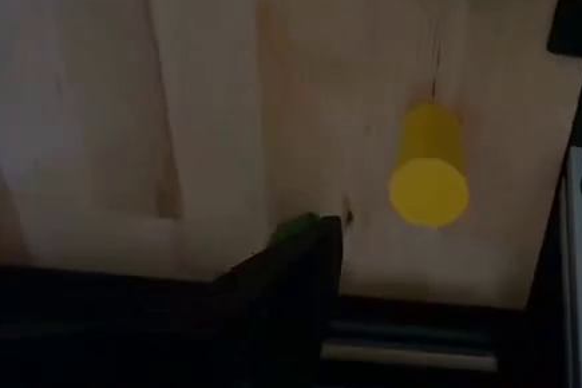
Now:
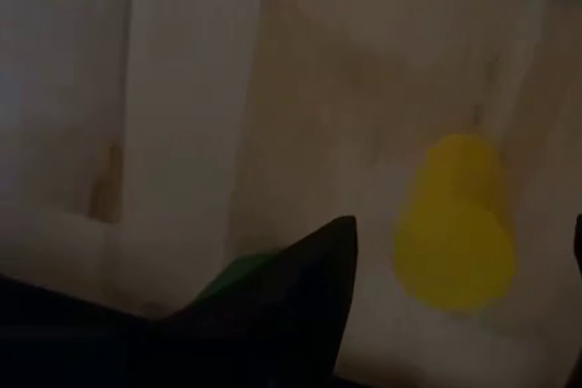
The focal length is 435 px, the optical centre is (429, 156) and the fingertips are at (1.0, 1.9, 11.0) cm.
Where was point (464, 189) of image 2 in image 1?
[429, 150]
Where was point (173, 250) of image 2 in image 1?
[228, 230]
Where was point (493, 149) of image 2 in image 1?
[449, 112]
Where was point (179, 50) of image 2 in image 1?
[204, 82]
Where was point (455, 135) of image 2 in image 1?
[420, 108]
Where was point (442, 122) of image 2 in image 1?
[408, 98]
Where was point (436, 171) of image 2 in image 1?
[410, 139]
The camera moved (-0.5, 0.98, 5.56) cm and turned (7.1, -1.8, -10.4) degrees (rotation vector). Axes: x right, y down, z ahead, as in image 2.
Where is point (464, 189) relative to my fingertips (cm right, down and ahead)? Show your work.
In image 1: (429, 150)
Lens distortion: small
Without the rotation = (429, 150) rotated by (-7.1, 1.8, 10.4) degrees = (439, 205)
Shift in x = 439 - 464 = -25 px
Pixels from centre = 439 - 429 = 10 px
Depth = (focal length * move right - pixels from centre * move ahead) / shift = (435 * (-0.5) - 10 * 5.56) / (-25) = (-217.5 - 55.6) / (-25) = -273.1 / (-25) = 10.9 cm
Right of the camera = (x - centre x) * depth / focal length = (464 - 429) * 10.9 / 435 = 0.9 cm
Down from the camera = (y - centre y) * depth / focal length = (189 - 156) * 10.9 / 435 = 0.8 cm
Offset = (right, down, depth) - fingertips = (0.9, 0.8, 10.9) - (1.0, 1.9, 11.0) = (-0.1, -1.1, -0.1) cm
Between the fingers? yes
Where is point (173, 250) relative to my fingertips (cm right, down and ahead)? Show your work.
In image 1: (228, 230)
Lens distortion: small
Without the rotation = (228, 230) rotated by (-7.1, 1.8, 10.4) degrees = (225, 248)
Shift in x = 225 - 173 = 52 px
Pixels from centre = 225 - 429 = -204 px
Depth = (focal length * move right - pixels from centre * move ahead) / shift = (435 * (-0.5) - (-204) * 5.56) / 52 = (-217.5 - (-1134.24)) / 52 = 916.74 / 52 = 17.6 cm
Right of the camera = (x - centre x) * depth / focal length = (173 - 429) * 17.6 / 435 = -10.4 cm
Down from the camera = (y - centre y) * depth / focal length = (250 - 156) * 17.6 / 435 = 3.8 cm
Offset = (right, down, depth) - fingertips = (-10.4, 3.8, 17.6) - (1.0, 1.9, 11.0) = (-11.4, 1.9, 6.6) cm
Between the fingers? no
